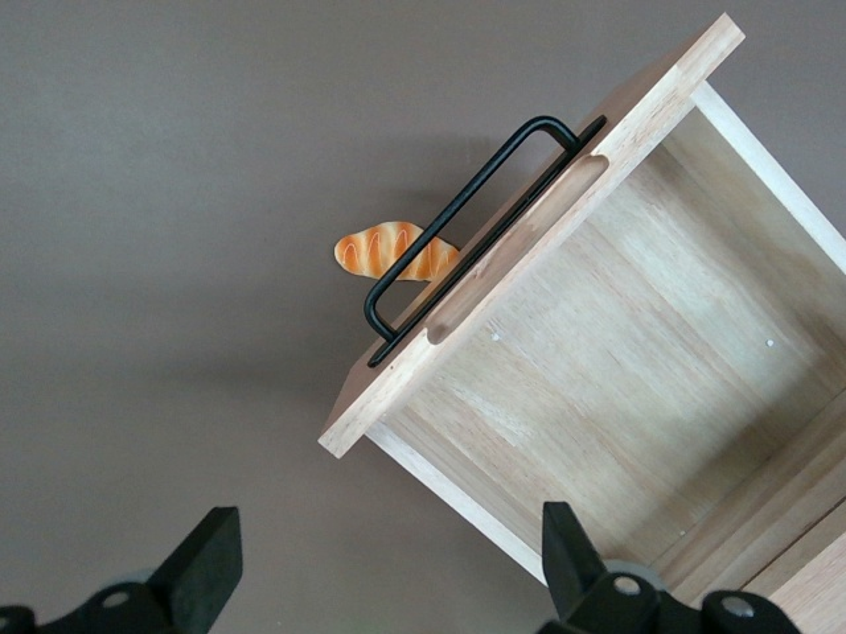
does the handle at x=484, y=176 fall within 8 cm of gripper tips No
does the drawer at x=620, y=357 fall within 10 cm of gripper tips No
